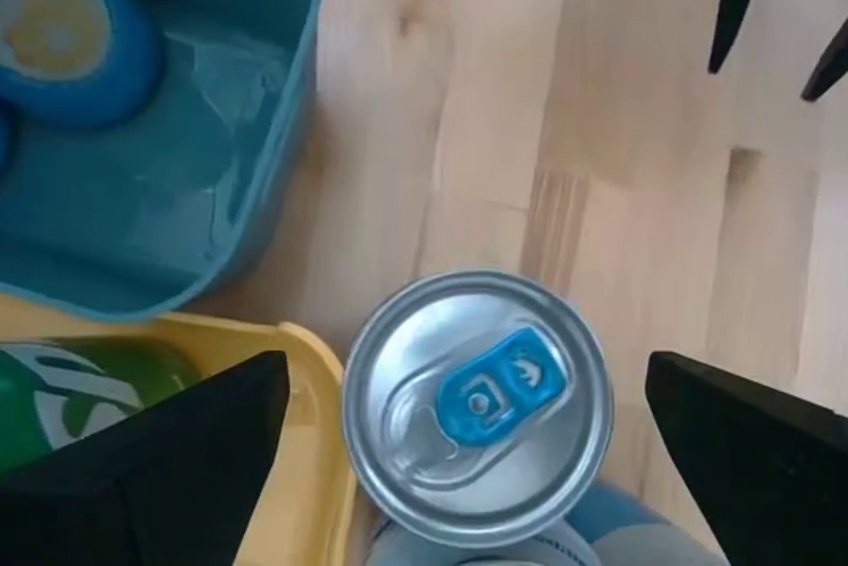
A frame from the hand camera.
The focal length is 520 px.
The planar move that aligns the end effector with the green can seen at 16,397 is 10.4cm left and 0.8cm down.
